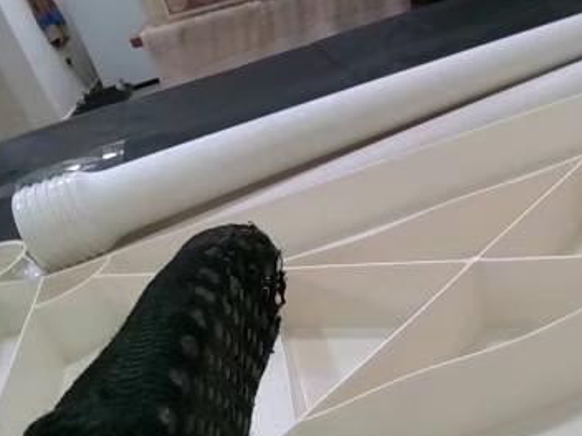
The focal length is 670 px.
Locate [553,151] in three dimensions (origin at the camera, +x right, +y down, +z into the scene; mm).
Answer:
(142, -36, 345)

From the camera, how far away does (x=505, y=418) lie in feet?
0.67

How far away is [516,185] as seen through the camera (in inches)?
11.62

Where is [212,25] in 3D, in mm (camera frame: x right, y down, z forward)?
(-136, -346, 1233)

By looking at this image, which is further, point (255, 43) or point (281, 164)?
point (255, 43)

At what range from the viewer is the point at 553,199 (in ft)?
0.91

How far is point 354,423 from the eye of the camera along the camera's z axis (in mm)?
199

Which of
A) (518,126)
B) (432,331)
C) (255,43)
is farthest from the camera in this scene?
(255,43)

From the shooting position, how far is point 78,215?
362 mm

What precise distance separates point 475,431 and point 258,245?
0.14m

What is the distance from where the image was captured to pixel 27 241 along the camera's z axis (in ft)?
1.17

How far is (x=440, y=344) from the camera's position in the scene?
0.23 metres

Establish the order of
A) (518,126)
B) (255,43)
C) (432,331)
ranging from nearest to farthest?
(432,331)
(518,126)
(255,43)

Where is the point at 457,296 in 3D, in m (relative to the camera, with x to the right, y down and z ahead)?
(0.061, 0.029, 0.237)

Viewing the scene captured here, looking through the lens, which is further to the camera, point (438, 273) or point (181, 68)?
point (181, 68)

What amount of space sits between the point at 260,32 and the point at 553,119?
0.95 metres

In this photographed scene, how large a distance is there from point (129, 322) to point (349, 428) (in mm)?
139

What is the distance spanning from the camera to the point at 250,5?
121.9 centimetres

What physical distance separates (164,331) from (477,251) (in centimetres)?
24.3

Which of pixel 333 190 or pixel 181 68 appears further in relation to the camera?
pixel 181 68

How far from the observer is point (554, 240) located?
0.28 metres

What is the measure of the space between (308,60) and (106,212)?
41.9 centimetres

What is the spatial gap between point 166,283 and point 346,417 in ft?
0.43
